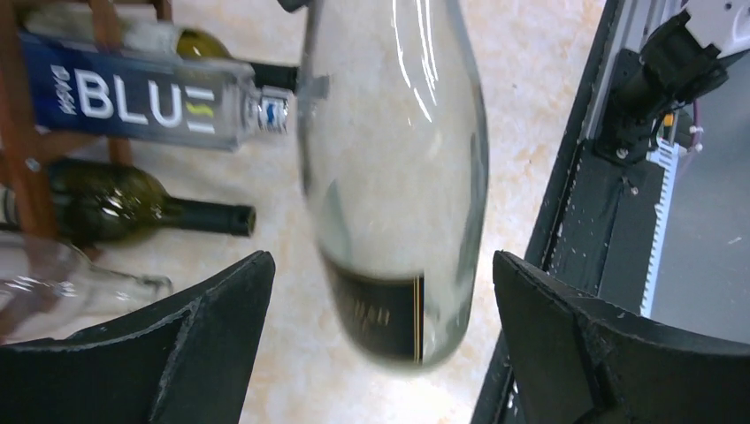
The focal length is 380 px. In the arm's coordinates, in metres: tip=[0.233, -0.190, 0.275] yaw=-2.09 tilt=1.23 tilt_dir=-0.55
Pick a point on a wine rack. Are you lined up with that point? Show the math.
Wine rack: at (32, 149)
Going straight down, the gripper lands at: (381, 261)
Gap right in the image ≈ -0.226 m
Gap up in the image ≈ 0.092 m
Image right, in the arm's axes = (cos(yaw), sin(yaw)) = (cos(-2.09), sin(-2.09)) = (-0.496, -0.868)
Image up, in the arm's axes = (-sin(yaw), cos(yaw)) = (0.868, -0.496)
Move = gap right · image right + gap up · image up = -0.226 · (-0.496, -0.868) + 0.092 · (0.868, -0.496) = (0.192, 0.151) m
Target = tip + move = (0.233, -0.190) + (0.192, 0.151) = (0.425, -0.039) m
Length of the move = √(0.192² + 0.151²) = 0.244 m
Lined up (within 0.02 m)? 0.244 ≥ 0.02, so no
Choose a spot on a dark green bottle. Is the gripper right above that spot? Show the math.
Dark green bottle: at (113, 202)
Going straight down, the gripper lands at: (381, 261)
Gap right in the image ≈ -0.205 m
Gap up in the image ≈ 0.080 m
Image right, in the arm's axes = (cos(yaw), sin(yaw)) = (cos(-2.09), sin(-2.09)) = (-0.496, -0.868)
Image up, in the arm's axes = (-sin(yaw), cos(yaw)) = (0.868, -0.496)
Move = gap right · image right + gap up · image up = -0.205 · (-0.496, -0.868) + 0.080 · (0.868, -0.496) = (0.171, 0.138) m
Target = tip + move = (0.233, -0.190) + (0.171, 0.138) = (0.404, -0.052) m
Length of the move = √(0.171² + 0.138²) = 0.220 m
Lined up (within 0.02 m)? 0.220 ≥ 0.02, so no
